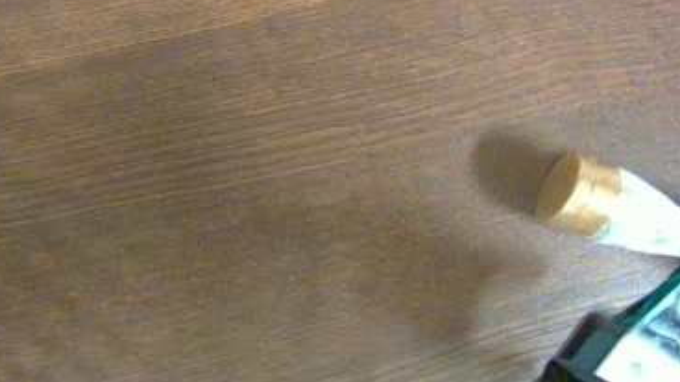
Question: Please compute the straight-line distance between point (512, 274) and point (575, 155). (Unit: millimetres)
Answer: around 86 millimetres

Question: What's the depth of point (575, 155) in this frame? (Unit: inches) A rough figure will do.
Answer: around 16 inches

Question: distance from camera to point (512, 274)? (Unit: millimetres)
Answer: around 417 millimetres

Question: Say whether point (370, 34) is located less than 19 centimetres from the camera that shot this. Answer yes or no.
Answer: no

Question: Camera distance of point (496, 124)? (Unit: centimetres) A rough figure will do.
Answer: around 42 centimetres

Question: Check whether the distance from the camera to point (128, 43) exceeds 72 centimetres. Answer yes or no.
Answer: no

